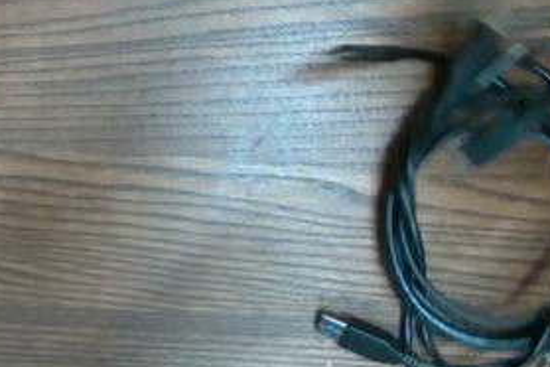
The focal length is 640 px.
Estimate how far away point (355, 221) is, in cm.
31.1
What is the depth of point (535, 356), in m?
0.318
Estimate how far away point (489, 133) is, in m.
0.315
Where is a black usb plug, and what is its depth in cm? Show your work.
Location: (355, 336)
Opposite edges: (316, 320), (405, 356)
Apparent size = sqrt((405 - 316)^2 + (356 - 320)^2) = 96 px
Real size ≈ 4.8 cm
Depth = focal length * real size / apparent size = 640 * 4.8 / 96 = 32.0 cm
